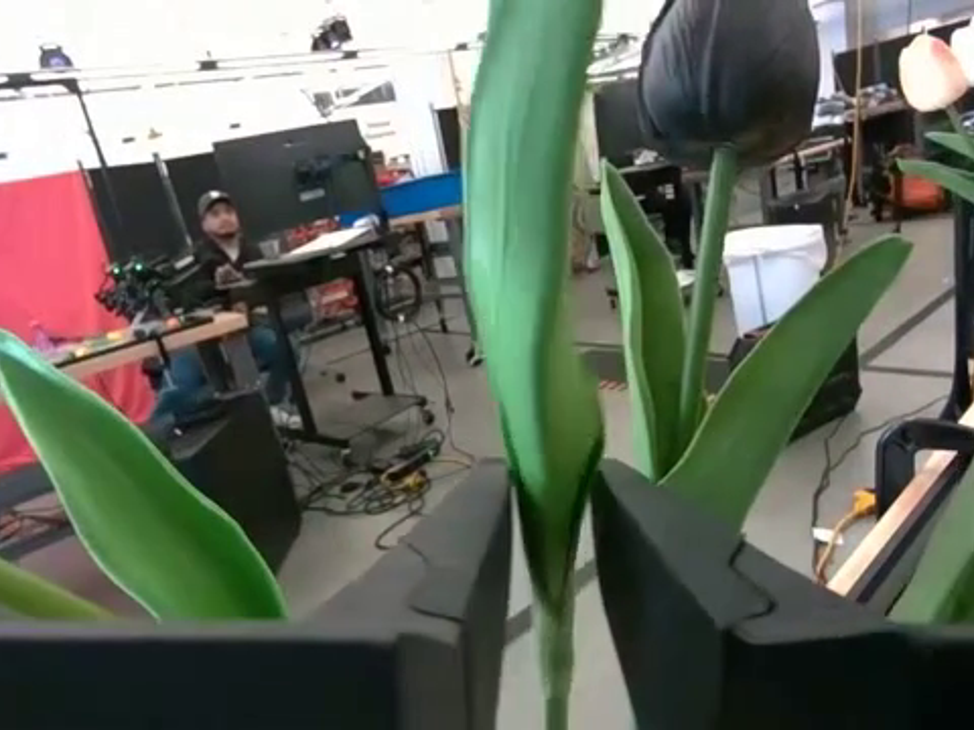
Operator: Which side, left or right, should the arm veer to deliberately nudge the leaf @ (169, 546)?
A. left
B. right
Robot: A
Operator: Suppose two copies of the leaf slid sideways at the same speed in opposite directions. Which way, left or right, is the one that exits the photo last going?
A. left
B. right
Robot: B
